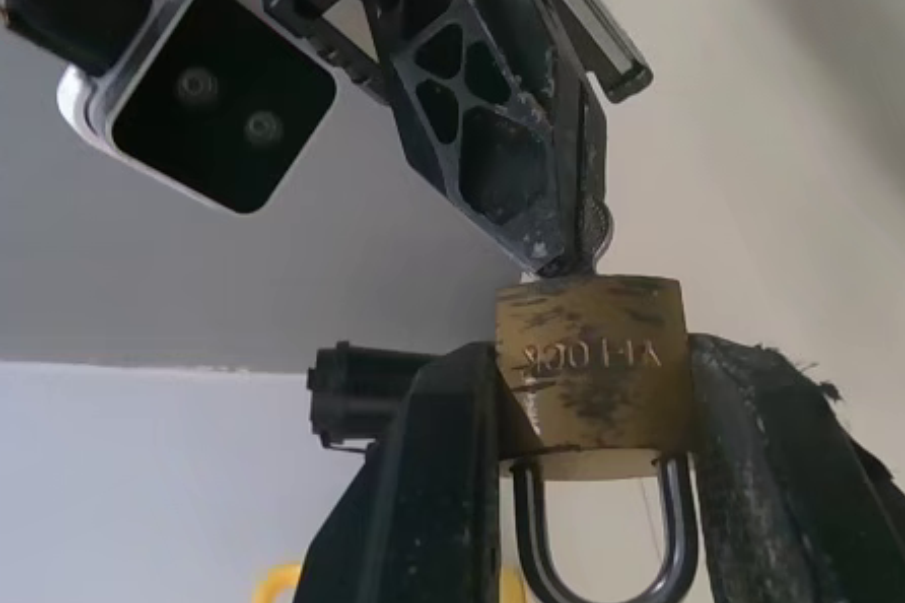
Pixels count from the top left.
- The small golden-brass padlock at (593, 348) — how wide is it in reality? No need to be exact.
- Around 2 centimetres across.
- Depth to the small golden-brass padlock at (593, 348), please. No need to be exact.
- It's about 9 centimetres away.
